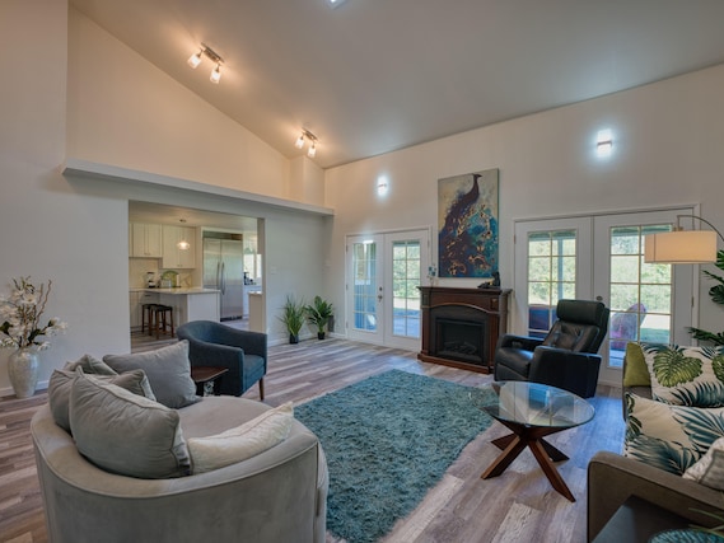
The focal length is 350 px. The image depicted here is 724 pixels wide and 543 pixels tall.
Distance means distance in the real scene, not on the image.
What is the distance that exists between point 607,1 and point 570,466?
3573 mm

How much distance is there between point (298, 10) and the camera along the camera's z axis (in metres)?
3.59

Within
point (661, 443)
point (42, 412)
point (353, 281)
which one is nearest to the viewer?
point (661, 443)

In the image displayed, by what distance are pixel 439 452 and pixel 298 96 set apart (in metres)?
4.61

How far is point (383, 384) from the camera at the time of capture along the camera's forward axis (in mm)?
3783

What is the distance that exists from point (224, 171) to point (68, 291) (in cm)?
275

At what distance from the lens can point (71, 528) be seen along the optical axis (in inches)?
42.9

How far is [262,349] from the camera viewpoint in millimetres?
3404

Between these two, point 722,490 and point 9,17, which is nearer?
point 722,490

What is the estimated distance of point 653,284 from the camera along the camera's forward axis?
352cm

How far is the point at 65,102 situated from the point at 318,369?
4150mm

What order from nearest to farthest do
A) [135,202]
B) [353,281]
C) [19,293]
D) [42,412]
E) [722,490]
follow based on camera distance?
[722,490], [42,412], [19,293], [135,202], [353,281]

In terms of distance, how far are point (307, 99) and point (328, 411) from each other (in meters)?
4.05

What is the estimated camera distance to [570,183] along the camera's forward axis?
157 inches

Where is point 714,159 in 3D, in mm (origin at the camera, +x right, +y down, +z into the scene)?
(3337, -1059, 3202)

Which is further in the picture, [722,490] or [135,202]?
[135,202]

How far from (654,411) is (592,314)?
2.29m

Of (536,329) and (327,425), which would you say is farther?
(536,329)

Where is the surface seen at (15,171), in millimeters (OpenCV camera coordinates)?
(-3511, -1022, 3672)

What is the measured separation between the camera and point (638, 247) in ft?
11.8

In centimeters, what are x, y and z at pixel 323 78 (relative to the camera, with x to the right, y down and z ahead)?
(-47, -242, 440)

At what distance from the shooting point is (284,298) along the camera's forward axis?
6.14m

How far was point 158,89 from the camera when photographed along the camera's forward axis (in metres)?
5.01
